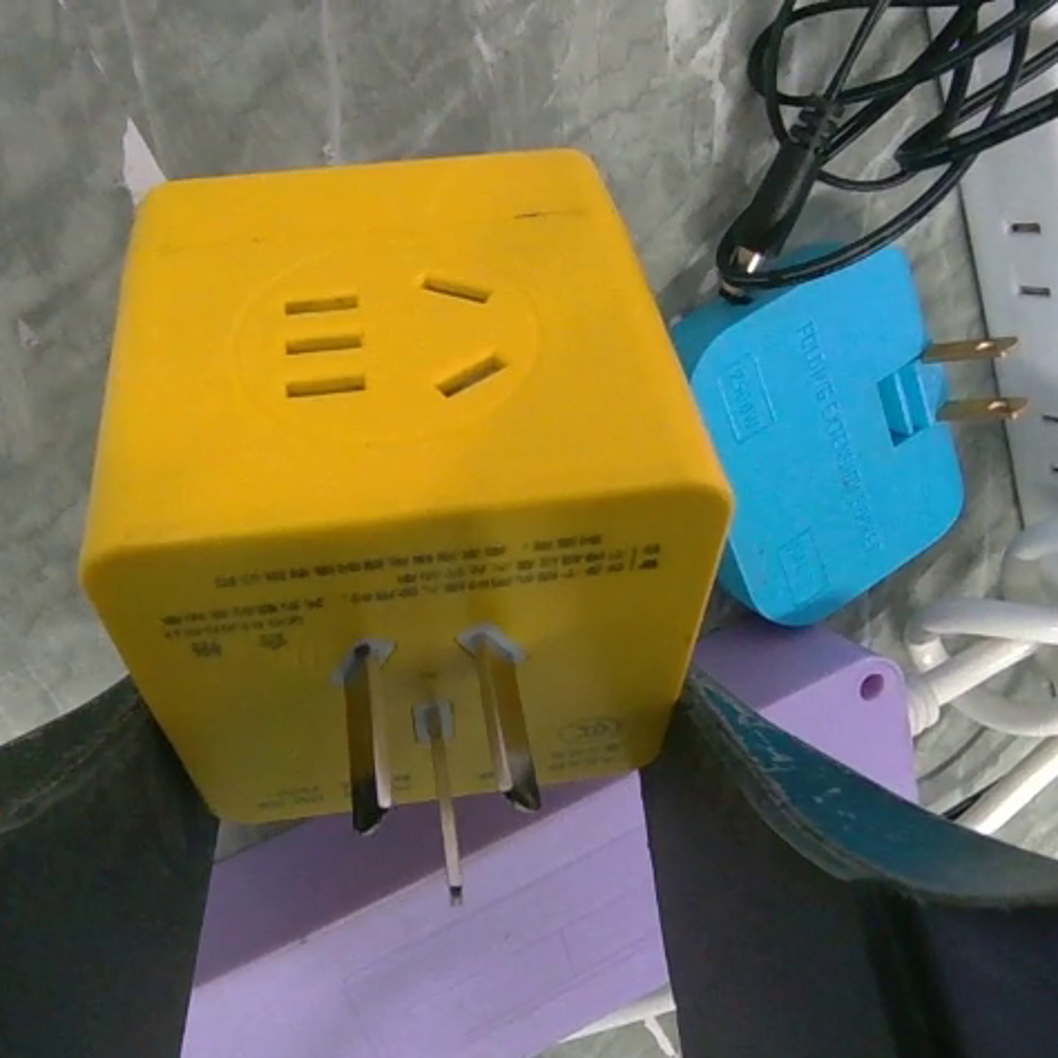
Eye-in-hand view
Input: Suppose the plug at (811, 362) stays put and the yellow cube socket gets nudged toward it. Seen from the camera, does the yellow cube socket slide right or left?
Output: right
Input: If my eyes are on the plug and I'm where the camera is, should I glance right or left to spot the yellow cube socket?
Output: left
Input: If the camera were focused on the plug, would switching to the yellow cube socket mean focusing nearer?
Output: yes
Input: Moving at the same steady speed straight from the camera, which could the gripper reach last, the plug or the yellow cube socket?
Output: the plug
